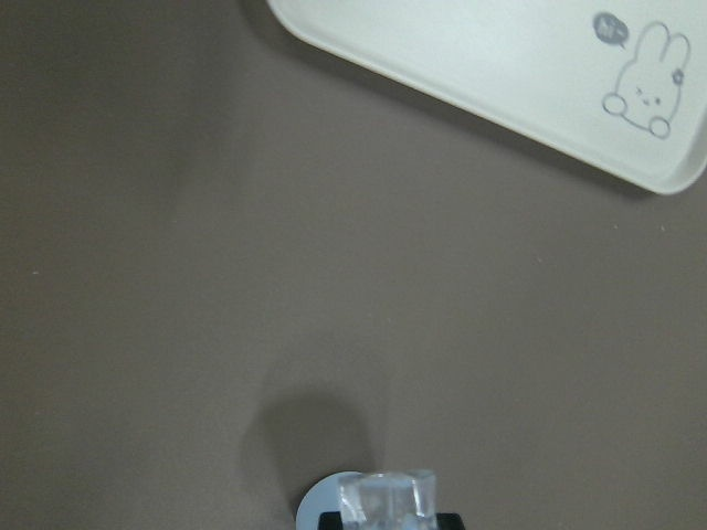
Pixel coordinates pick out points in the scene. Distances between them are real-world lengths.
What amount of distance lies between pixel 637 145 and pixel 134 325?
12.49 inches

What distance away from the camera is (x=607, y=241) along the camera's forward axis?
33.9cm

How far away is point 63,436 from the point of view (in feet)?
0.857

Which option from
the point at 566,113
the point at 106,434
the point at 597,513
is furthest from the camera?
the point at 597,513

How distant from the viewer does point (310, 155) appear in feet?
0.873

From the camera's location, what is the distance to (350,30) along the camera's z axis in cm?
25.6

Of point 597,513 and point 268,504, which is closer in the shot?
point 268,504

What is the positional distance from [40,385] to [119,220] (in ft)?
0.300

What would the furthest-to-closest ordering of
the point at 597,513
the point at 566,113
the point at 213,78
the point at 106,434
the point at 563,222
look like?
the point at 597,513 > the point at 563,222 > the point at 566,113 > the point at 106,434 > the point at 213,78

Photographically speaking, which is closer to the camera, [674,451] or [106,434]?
[106,434]

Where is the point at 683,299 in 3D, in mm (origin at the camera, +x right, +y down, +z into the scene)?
(241, 23, 375)

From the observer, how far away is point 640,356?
374 millimetres

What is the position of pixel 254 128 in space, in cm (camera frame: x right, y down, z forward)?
(-4.9, -6.9, 25.5)

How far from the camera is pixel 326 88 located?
0.856 feet

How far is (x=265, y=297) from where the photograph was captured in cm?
27.7

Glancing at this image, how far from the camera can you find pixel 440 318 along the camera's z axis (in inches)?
12.36

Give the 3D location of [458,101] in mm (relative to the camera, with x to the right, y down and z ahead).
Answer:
(58, -92, 282)

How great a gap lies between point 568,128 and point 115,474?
323 mm

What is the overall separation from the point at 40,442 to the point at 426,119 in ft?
0.858

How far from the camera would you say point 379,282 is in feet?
0.971

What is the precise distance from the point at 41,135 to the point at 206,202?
0.076 metres

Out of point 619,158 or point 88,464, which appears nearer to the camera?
point 88,464

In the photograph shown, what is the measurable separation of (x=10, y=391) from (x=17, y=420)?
0.016 meters
